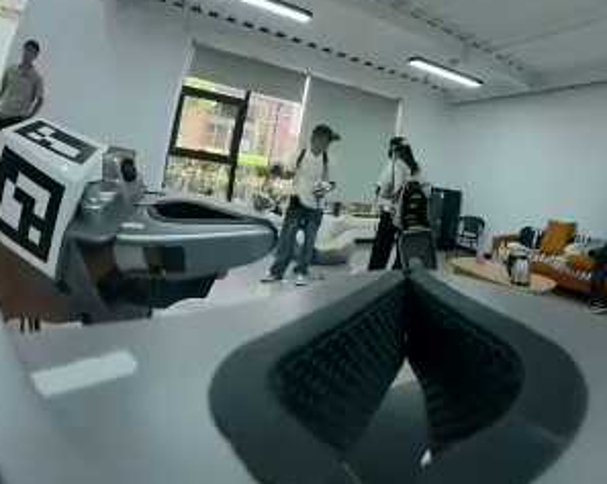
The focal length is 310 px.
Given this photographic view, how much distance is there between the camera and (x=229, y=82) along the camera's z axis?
4227 mm

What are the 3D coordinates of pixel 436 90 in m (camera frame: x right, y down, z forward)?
(2.340, -2.670, 4.752)

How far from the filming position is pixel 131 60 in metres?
3.686

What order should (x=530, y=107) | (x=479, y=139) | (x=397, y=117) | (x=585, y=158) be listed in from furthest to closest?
(x=397, y=117) > (x=479, y=139) > (x=530, y=107) > (x=585, y=158)

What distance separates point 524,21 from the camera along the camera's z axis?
188.3cm

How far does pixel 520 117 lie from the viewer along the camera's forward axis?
11.682ft

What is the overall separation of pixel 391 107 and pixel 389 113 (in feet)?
0.389

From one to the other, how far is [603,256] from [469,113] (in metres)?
3.395

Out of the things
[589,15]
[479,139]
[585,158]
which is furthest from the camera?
[479,139]

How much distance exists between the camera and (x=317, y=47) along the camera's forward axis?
4041mm

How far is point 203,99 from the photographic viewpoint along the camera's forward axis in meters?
4.239

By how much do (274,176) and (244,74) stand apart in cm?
161.4

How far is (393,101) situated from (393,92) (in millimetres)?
220

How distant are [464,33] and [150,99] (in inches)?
164.14

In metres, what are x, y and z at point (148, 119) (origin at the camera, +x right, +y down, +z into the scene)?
(-2.197, -1.481, 4.053)

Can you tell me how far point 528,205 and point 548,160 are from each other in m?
0.747

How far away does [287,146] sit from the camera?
477.5 centimetres

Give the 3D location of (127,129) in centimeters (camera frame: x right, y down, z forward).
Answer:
(-245.8, -131.1, 403.6)

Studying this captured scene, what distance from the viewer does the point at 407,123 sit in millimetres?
4862

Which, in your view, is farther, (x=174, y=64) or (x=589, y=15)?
(x=174, y=64)

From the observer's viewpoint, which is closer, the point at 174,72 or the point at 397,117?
the point at 174,72

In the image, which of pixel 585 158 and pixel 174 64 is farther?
pixel 174 64

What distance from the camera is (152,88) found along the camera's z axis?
154.01 inches
